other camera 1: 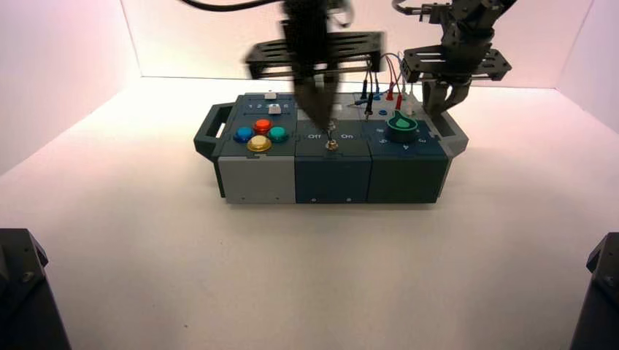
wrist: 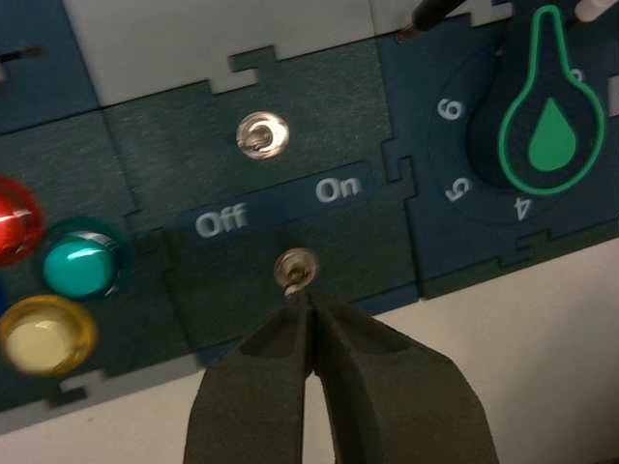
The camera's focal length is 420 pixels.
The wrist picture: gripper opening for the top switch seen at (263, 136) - 0.019 meters
